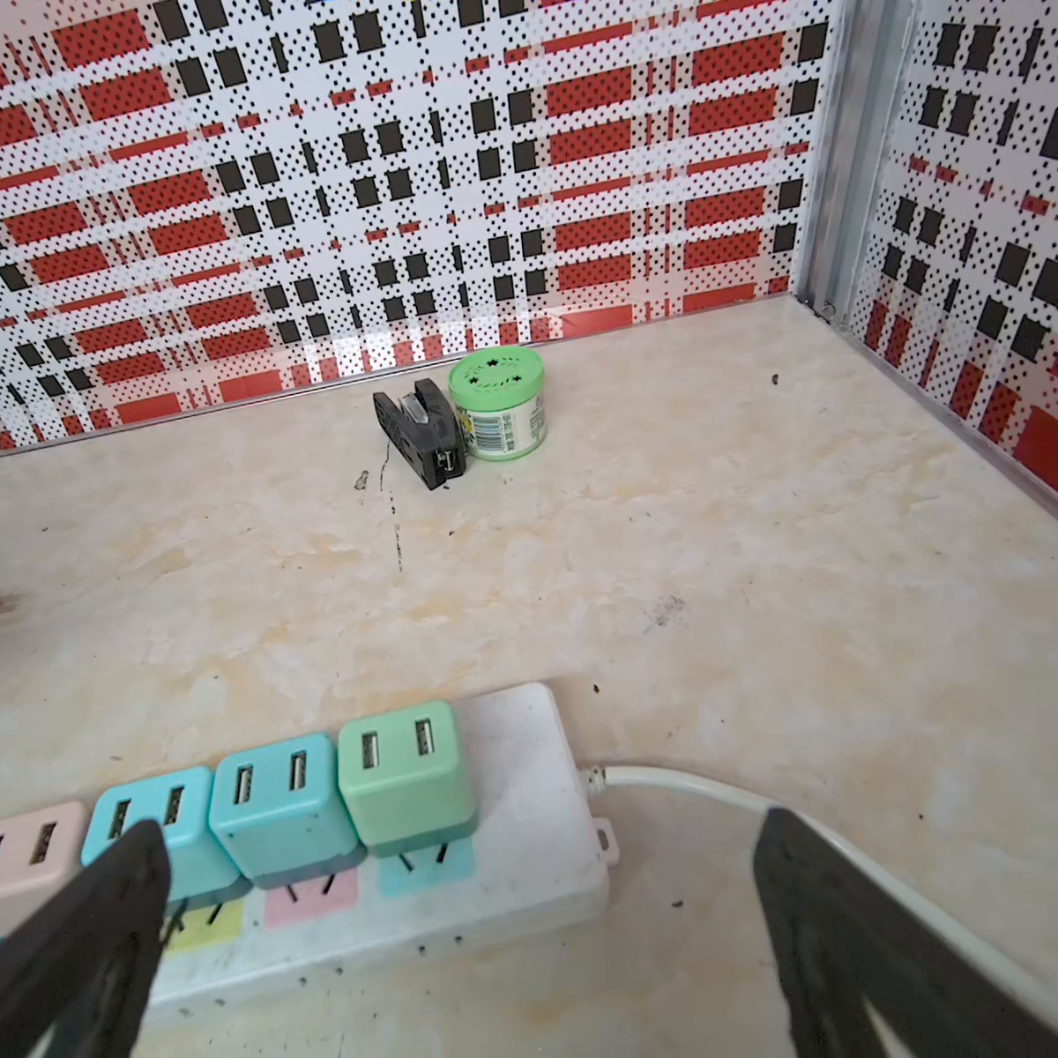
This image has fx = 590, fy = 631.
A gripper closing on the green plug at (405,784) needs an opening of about 4 cm.
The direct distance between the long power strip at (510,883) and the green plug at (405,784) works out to 5 cm.
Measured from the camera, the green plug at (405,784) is 19 cm away.
